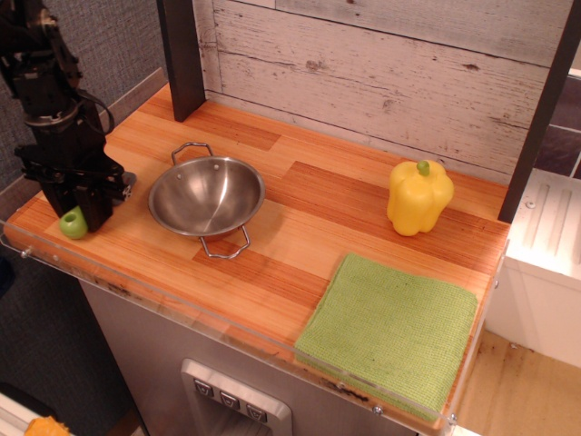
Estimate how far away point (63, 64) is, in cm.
38.9
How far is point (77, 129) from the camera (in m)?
0.43
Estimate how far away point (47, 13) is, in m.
0.38
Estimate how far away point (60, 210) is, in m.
0.47
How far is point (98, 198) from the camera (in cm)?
45.2
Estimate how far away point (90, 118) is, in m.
0.44
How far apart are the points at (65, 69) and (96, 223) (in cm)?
13.2
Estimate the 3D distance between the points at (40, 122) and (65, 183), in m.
0.07
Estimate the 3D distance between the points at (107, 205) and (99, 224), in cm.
2.1
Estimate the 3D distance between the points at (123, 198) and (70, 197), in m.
0.07
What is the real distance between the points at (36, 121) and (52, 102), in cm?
1.8
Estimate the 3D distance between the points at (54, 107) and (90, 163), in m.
0.05
